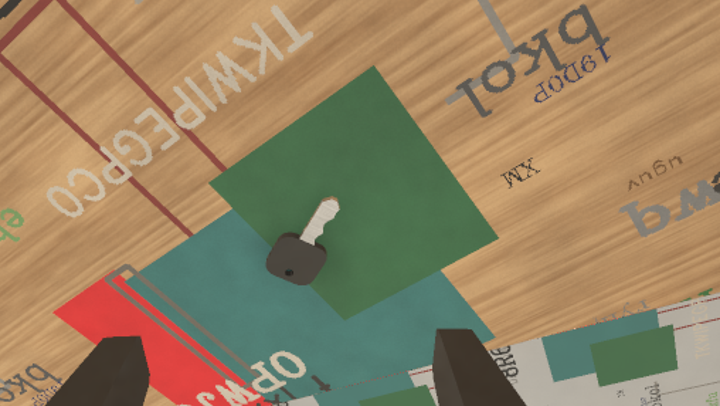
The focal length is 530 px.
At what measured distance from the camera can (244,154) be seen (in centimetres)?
20.8

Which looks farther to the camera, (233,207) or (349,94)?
(233,207)

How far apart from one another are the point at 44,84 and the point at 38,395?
185 millimetres

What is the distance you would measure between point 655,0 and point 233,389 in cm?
25.7

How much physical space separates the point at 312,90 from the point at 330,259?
7.9 centimetres

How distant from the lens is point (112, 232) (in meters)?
0.23

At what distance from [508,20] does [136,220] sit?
0.17 metres

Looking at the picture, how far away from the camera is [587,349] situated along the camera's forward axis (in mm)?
271

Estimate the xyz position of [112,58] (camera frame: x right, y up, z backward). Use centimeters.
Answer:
(-9.0, 5.2, -18.6)

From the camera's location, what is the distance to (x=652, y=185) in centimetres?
22.1

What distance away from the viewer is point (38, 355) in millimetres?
266

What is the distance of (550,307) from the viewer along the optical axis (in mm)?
256

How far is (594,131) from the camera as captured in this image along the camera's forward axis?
0.21 m

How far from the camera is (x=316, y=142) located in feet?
0.68

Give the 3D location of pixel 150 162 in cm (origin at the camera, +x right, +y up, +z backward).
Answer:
(-8.4, 1.6, -20.9)

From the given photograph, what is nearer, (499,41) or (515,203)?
(499,41)
